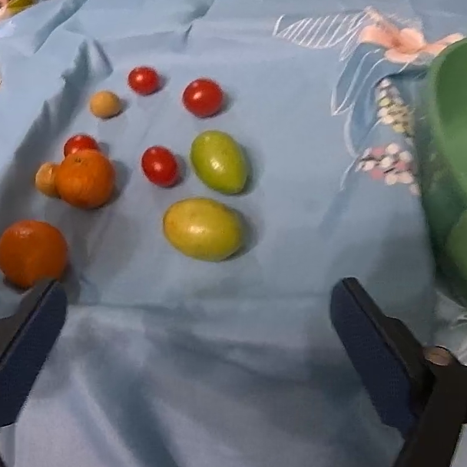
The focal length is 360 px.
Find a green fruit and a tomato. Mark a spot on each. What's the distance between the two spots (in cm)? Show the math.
Green fruit: pixel (199, 227), depth ≈ 18.9 cm
Tomato: pixel (202, 96), depth ≈ 27.1 cm
Offset across the image ≈ 8.8 cm
Depth offset = 27.1 - 18.9 = 8.2 cm
Straight-line distance = √(offset across the image² + depth offset²) = √(8.8² + 8.2²) = 12.0 cm
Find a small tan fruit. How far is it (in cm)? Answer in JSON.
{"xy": [104, 105], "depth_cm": 30.0}
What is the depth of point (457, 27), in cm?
29.3
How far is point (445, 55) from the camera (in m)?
0.167
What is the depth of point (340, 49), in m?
0.289
